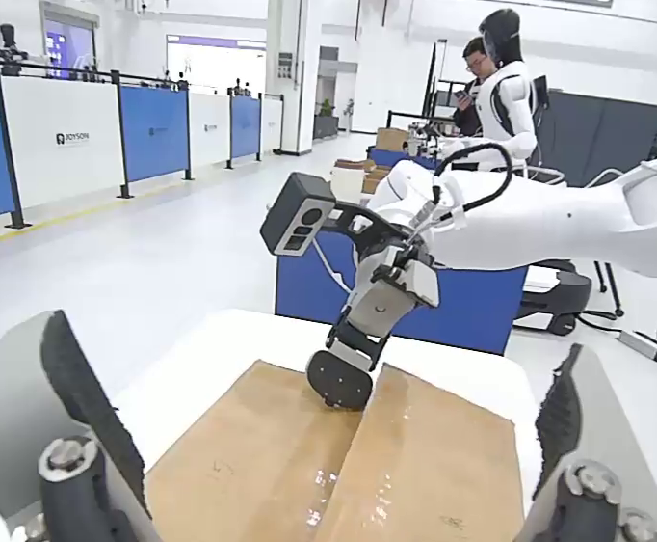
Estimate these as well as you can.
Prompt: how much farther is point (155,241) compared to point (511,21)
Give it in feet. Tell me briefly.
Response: Taking point (511,21) as the reference, point (155,241) is farther away by 4.5 feet.

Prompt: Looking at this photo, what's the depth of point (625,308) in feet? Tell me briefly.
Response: In this image, the depth of point (625,308) is roughly 10.4 feet.

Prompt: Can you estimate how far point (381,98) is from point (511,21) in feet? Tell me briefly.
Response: Going straight from point (511,21) to point (381,98) covers 20.0 feet.

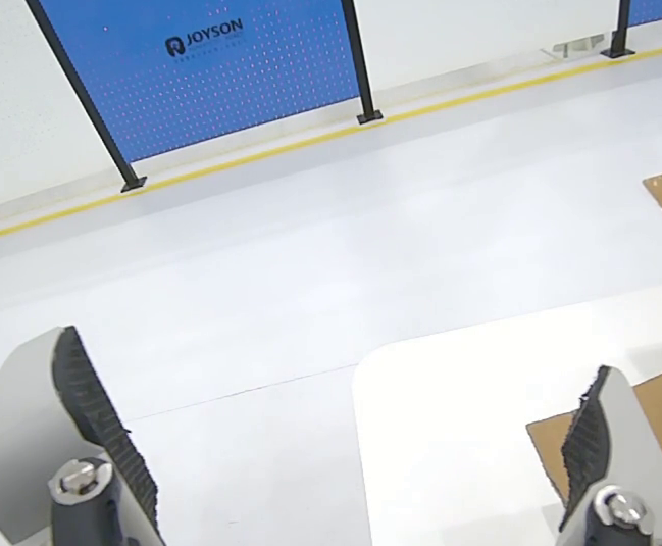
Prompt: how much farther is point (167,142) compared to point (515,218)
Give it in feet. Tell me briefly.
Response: Taking point (515,218) as the reference, point (167,142) is farther away by 3.4 feet.

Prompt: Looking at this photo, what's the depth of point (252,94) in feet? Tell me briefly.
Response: In this image, the depth of point (252,94) is roughly 9.3 feet.

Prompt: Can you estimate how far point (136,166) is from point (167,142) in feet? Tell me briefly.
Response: Going straight from point (167,142) to point (136,166) covers 0.9 feet.

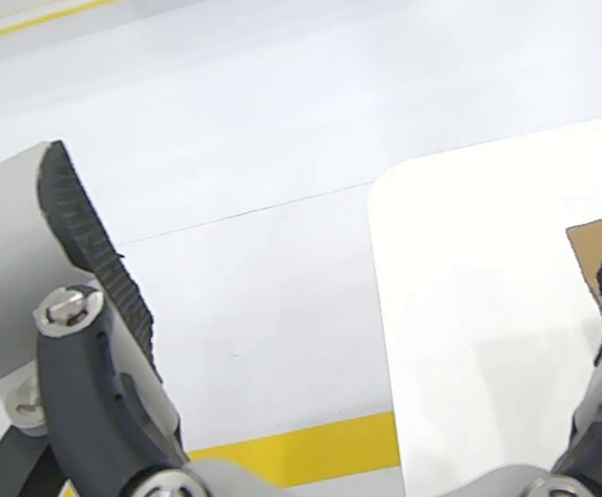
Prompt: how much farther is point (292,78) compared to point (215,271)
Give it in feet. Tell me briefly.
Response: Taking point (215,271) as the reference, point (292,78) is farther away by 1.3 feet.

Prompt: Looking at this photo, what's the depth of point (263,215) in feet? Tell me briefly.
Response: In this image, the depth of point (263,215) is roughly 5.0 feet.

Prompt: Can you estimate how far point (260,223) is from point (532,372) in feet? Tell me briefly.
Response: Going straight from point (532,372) to point (260,223) covers 4.0 feet.

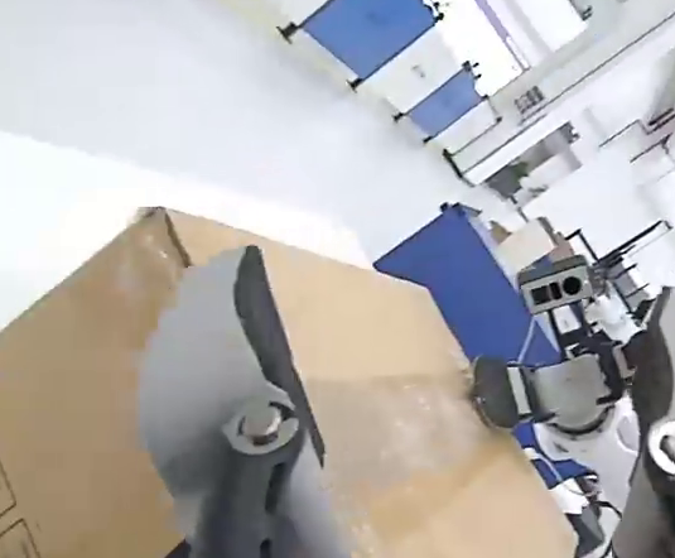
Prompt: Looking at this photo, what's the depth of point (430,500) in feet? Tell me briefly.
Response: In this image, the depth of point (430,500) is roughly 0.9 feet.

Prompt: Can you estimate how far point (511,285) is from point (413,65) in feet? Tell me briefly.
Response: Going straight from point (413,65) to point (511,285) covers 17.6 feet.

